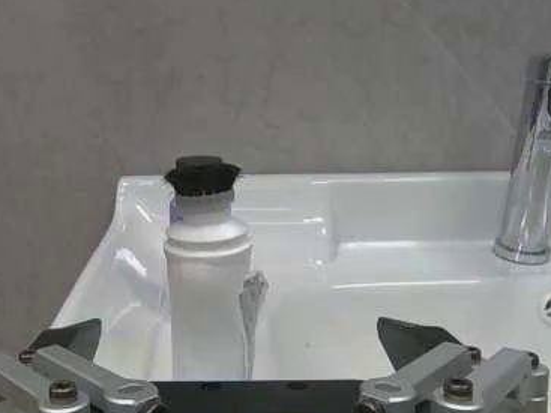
Prompt: Give the depth of point (536, 104) relative to the camera.
Response: 21.2 in.

Prompt: Find the depth of point (430, 316).
Response: 21.0 in.

Prompt: How much distance lies between point (69, 233) and point (430, 316), point to point?
Response: 14.4 in.

Prompt: Find the distance between point (147, 35) and the camera.
Response: 22.3 in.

